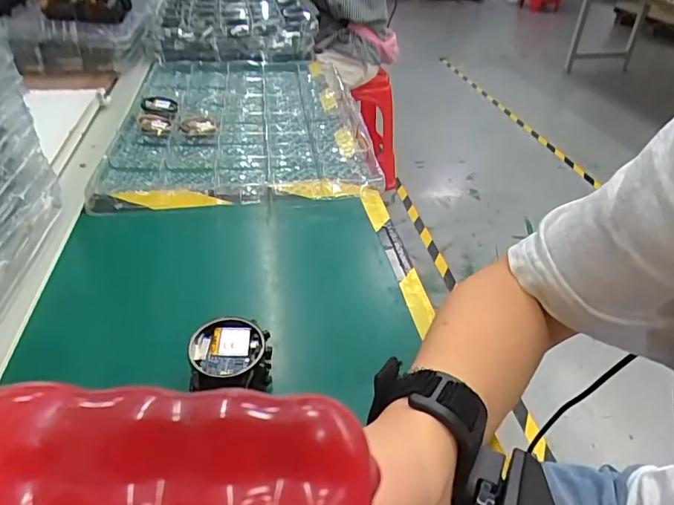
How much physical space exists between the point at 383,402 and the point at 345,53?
1.663 m

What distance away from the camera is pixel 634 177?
0.272 m

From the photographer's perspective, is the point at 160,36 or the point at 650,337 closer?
the point at 650,337

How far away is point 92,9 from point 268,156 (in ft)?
1.441

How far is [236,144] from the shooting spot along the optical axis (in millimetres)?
617

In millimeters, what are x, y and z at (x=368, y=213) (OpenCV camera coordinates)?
(33, -40, 501)

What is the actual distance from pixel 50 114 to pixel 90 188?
0.692 ft

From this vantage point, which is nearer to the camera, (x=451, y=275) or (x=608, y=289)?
(x=608, y=289)

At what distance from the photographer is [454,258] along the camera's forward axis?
1.696 meters

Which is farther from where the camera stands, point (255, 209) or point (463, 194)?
point (463, 194)

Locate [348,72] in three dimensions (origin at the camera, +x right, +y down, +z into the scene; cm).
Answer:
(4.2, -67.5, 182.7)

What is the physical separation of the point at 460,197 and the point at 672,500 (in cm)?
170.3

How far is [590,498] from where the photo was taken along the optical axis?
0.448 m

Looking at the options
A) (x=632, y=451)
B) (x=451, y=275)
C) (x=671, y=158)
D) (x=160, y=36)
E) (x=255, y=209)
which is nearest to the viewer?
(x=671, y=158)

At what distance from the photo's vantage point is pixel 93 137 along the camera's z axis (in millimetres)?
619

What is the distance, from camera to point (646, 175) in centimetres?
26.5

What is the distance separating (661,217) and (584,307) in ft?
0.243

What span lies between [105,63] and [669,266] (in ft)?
2.832

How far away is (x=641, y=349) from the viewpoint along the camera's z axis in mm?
326

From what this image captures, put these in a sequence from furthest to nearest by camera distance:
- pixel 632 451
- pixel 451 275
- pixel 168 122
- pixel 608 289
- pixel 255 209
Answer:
pixel 451 275, pixel 632 451, pixel 168 122, pixel 255 209, pixel 608 289

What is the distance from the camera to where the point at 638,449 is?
3.644ft

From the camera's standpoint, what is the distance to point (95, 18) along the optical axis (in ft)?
2.514

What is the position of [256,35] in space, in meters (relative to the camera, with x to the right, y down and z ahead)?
(-0.156, -0.419, 0.941)
